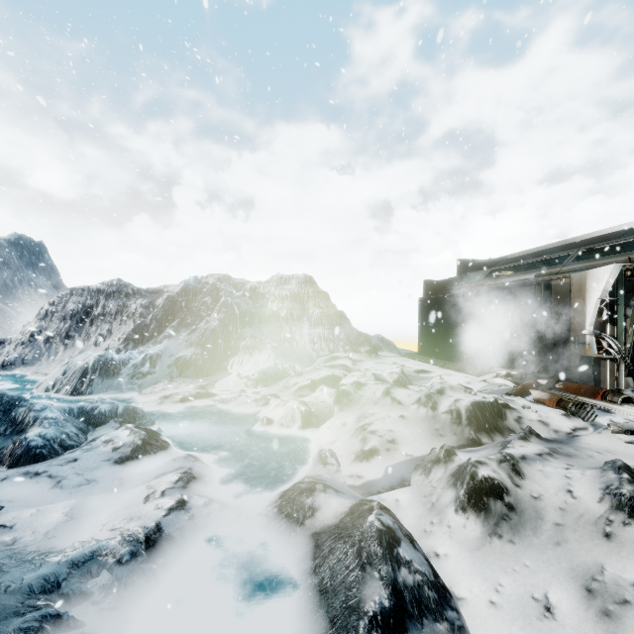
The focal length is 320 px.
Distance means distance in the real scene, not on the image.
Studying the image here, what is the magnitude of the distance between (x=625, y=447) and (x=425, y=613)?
4452mm

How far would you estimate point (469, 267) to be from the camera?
1606 cm

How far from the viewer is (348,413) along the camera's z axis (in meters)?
7.89

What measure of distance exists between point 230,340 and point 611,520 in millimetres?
14778

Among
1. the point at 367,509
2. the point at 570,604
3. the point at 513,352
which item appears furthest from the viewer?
the point at 513,352

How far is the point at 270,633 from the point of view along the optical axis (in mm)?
2982

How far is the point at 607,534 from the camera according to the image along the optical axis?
3031 millimetres

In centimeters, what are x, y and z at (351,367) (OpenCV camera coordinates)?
(134, 196, 1243)

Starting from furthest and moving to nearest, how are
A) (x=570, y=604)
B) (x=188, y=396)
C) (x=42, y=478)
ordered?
(x=188, y=396) → (x=42, y=478) → (x=570, y=604)

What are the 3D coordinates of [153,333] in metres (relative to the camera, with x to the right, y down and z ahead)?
(-8.36, 0.83, 16.17)

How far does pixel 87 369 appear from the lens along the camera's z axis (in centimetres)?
1128

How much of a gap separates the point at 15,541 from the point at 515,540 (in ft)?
18.7

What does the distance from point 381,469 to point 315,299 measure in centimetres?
1440

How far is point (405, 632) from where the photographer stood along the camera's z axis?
2.61 m

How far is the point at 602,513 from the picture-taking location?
10.5 ft

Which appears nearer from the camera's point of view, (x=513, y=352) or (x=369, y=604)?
(x=369, y=604)

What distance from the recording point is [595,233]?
405 inches

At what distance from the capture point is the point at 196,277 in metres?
19.6

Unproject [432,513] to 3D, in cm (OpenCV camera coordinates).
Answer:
(152, 258, 416)

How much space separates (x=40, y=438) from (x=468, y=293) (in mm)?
12705

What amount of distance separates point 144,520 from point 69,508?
1.30 metres

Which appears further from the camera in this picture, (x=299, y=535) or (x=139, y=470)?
(x=139, y=470)

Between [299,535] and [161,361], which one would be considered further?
[161,361]
